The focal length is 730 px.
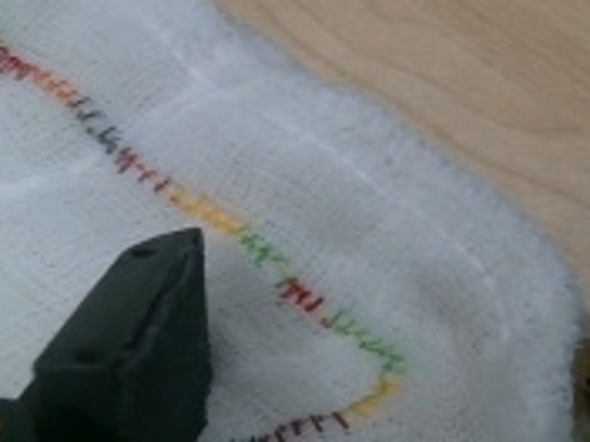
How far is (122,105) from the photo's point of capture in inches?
4.14

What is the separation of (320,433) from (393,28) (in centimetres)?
8.1

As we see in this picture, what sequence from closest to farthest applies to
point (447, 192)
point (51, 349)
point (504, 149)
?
1. point (51, 349)
2. point (447, 192)
3. point (504, 149)

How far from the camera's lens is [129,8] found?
0.369ft

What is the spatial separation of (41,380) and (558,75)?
0.334ft

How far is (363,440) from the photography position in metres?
0.082

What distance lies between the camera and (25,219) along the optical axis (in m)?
0.099

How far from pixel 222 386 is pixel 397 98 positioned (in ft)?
0.211

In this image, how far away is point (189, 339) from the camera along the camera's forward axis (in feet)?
0.264

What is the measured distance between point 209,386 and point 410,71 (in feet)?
0.233

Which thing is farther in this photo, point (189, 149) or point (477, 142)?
point (477, 142)

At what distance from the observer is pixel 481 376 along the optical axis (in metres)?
0.081

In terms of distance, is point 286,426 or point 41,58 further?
point 41,58

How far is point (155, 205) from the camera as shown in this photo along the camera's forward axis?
0.099 meters

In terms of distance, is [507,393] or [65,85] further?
[65,85]

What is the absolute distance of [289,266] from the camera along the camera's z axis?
93 mm

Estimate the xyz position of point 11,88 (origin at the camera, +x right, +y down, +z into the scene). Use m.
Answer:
(-0.041, -0.019, 0.108)

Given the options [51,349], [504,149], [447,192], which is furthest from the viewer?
[504,149]

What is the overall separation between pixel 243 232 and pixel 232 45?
0.032 m

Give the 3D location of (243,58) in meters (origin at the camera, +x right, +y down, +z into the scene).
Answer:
(-0.008, -0.024, 0.110)

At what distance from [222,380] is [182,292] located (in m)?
0.015

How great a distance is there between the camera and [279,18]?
13.9cm

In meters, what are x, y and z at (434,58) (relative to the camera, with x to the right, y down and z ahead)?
(0.025, -0.030, 0.132)
